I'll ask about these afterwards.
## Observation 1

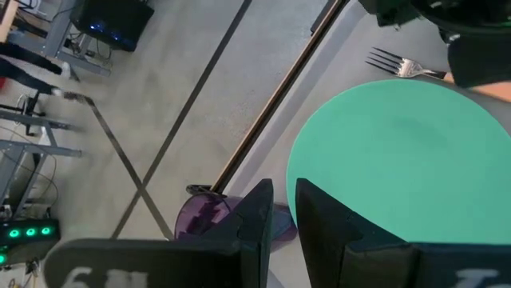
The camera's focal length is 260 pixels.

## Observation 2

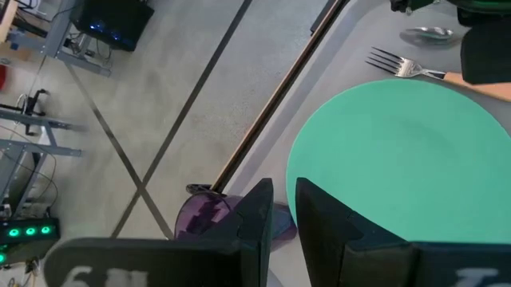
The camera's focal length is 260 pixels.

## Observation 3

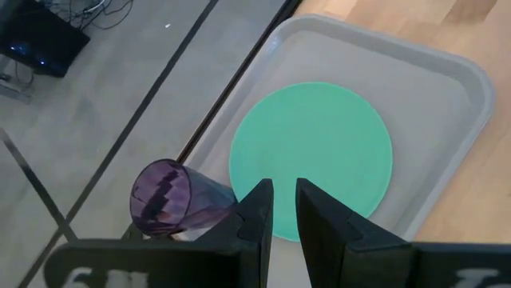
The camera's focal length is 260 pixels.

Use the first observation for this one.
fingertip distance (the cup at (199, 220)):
0.208 m
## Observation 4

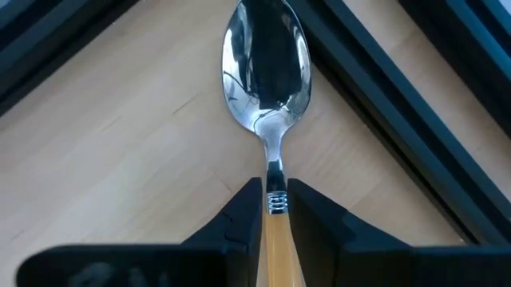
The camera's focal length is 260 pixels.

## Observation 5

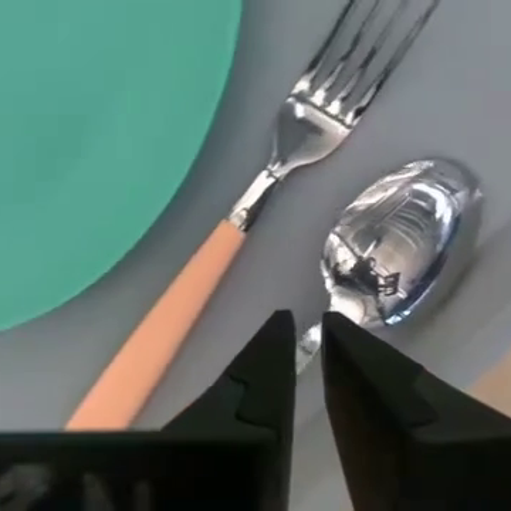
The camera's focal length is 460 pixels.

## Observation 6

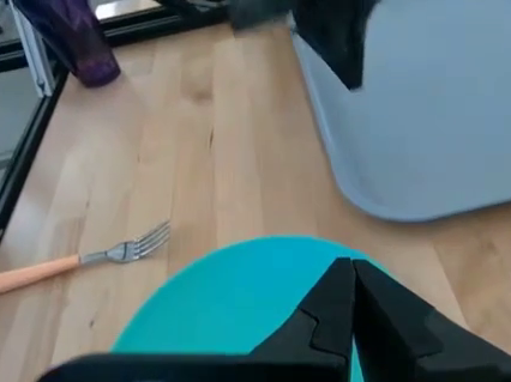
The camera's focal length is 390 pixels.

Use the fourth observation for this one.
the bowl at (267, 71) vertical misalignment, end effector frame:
0.044 m up
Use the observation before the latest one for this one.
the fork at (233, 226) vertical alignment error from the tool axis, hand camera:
0.009 m up
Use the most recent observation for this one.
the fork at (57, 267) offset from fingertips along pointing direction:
0.227 m
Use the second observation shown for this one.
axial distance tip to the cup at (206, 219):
0.147 m
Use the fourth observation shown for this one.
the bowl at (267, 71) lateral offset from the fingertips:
0.005 m left
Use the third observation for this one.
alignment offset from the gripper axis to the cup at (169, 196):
0.130 m left and 0.127 m down
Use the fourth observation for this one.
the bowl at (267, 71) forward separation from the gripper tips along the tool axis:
0.029 m
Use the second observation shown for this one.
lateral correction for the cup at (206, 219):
0.068 m left
